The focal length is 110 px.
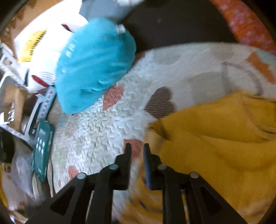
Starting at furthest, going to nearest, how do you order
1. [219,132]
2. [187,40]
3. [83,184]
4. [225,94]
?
1. [187,40]
2. [225,94]
3. [219,132]
4. [83,184]

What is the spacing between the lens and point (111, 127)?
0.274 metres

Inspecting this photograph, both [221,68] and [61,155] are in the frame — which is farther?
[61,155]

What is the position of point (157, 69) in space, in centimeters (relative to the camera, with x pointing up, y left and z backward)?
(13.0, -5.5, -26.0)

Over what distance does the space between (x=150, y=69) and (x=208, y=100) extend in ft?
0.588

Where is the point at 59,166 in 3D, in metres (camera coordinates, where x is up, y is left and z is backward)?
(-0.209, 0.330, -0.333)

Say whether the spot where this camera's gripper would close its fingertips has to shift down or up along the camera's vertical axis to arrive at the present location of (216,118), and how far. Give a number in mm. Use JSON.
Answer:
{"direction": "up", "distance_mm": 37}

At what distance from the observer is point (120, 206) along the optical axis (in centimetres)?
17.1

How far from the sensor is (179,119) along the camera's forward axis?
164mm

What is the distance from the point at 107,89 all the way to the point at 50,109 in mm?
428

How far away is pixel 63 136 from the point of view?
39.3 centimetres

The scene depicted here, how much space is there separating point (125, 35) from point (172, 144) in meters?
0.320

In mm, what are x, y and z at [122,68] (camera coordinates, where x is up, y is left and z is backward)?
(152, 40, -293)

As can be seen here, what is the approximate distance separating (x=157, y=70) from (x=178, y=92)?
0.095m

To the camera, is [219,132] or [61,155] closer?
[219,132]

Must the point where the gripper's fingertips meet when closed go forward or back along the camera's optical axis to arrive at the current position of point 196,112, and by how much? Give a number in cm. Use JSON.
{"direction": "forward", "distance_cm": 2.3}

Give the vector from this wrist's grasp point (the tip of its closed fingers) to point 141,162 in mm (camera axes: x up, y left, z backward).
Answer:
(-51, -9, -65)

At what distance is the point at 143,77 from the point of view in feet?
0.905

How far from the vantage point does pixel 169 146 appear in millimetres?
151

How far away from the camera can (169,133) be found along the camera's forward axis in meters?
0.166

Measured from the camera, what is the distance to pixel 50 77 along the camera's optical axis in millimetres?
405

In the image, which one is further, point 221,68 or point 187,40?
point 187,40

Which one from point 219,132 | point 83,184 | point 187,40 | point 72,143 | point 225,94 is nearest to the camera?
point 83,184

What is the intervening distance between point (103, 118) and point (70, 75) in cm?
18.3

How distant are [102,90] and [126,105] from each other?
114 mm

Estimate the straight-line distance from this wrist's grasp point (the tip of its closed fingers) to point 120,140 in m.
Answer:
0.123

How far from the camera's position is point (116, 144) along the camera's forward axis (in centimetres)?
24.7
